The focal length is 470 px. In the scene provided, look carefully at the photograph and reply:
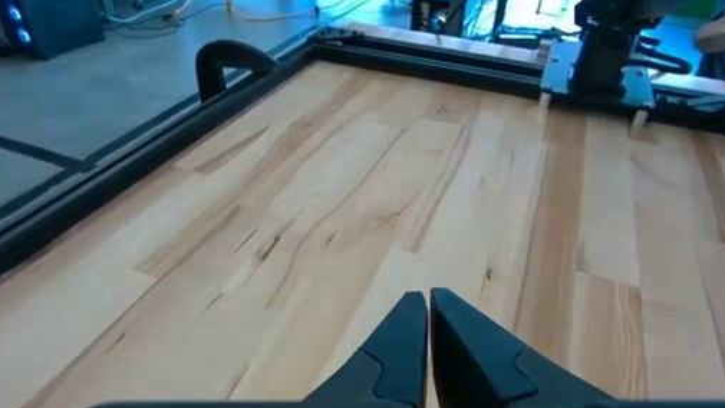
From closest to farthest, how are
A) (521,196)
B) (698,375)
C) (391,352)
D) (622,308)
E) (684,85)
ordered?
1. (391,352)
2. (698,375)
3. (622,308)
4. (521,196)
5. (684,85)

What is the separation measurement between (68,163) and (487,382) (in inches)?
91.26

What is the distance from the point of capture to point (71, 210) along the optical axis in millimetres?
358

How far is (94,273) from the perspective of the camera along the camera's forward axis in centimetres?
31.8

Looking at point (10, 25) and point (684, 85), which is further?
point (10, 25)

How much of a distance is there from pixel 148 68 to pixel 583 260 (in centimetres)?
303.0

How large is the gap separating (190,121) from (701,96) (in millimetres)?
572

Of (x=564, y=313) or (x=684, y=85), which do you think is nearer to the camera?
(x=564, y=313)

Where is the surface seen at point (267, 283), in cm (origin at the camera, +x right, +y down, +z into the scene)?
(-6.4, 5.4, 31.5)

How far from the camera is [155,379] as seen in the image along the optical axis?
0.254m

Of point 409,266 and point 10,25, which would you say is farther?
point 10,25

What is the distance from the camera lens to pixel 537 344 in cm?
27.6

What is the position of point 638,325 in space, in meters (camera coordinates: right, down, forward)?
(0.179, 0.079, 0.289)

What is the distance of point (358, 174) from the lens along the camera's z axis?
0.426m

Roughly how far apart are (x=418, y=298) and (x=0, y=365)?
276 mm

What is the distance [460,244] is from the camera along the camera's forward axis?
0.350 m

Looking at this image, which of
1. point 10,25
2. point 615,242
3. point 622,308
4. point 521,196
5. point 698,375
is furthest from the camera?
point 10,25

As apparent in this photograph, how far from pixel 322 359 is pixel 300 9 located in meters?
3.985

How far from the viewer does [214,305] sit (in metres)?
0.299

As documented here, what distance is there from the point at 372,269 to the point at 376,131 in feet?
0.677

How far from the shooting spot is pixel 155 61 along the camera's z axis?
297.5 cm

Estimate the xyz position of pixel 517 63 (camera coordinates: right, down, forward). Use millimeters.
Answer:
(206, -185, 617)

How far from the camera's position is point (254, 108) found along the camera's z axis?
53.0 centimetres
